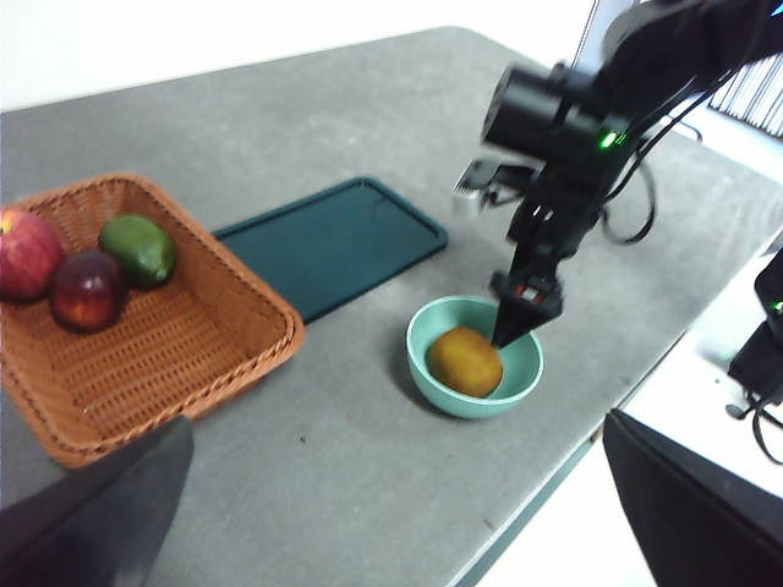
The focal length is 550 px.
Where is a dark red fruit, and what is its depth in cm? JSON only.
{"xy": [83, 290], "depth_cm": 45.0}
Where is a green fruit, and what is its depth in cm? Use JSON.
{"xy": [140, 247], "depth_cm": 49.5}
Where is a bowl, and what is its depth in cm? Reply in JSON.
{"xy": [475, 409], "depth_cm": 46.1}
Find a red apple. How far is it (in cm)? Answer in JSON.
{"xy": [23, 250], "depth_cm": 45.6}
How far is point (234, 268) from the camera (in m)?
0.49
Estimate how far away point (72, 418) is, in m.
0.41
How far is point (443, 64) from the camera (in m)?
1.07
